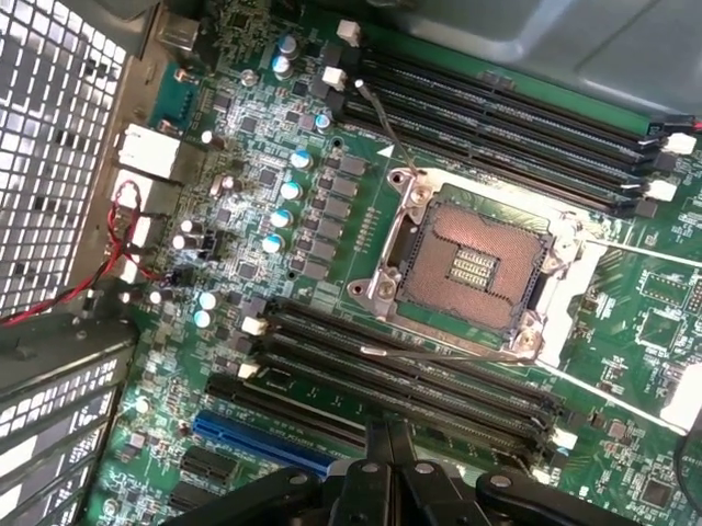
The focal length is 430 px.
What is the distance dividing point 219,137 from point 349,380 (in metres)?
0.13

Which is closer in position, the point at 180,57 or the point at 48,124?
the point at 48,124

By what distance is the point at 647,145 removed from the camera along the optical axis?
0.620 ft

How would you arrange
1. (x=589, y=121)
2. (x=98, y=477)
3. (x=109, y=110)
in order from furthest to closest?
(x=98, y=477) > (x=589, y=121) > (x=109, y=110)

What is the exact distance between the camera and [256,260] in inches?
8.32

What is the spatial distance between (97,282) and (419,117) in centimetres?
16.5

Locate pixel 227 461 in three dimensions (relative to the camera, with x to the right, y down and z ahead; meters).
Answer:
(-0.062, 0.098, 0.216)

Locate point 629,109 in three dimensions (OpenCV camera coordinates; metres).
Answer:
(0.125, -0.072, 0.192)

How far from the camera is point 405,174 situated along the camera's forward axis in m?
0.20

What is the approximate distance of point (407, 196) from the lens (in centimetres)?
20.0

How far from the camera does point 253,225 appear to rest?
0.21m

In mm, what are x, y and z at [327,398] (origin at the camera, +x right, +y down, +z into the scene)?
(-11, 62, 206)

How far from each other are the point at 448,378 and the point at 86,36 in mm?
202

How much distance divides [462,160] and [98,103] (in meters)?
0.15

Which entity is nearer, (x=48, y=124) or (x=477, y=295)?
(x=48, y=124)

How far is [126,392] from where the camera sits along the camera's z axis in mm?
220

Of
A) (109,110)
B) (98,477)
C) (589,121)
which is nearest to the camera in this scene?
(109,110)

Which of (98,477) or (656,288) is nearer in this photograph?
(656,288)

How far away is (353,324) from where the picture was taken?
0.21 metres

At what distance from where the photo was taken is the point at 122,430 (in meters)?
0.22

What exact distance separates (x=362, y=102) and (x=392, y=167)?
0.03 m

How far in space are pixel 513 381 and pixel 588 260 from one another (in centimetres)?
6.5

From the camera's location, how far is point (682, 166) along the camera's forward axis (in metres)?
0.19
